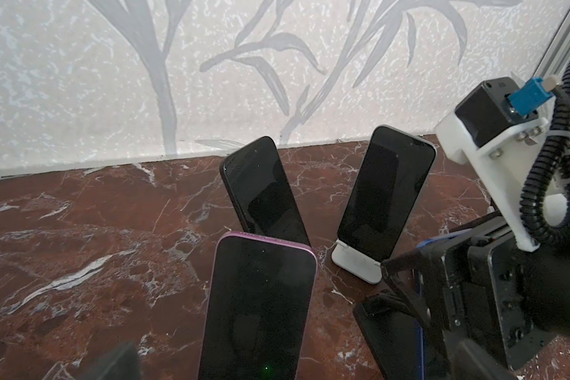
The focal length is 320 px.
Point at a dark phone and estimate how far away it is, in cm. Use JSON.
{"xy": [399, 158], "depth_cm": 35.6}
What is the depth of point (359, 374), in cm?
31.9
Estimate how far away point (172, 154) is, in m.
0.561
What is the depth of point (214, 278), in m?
0.222
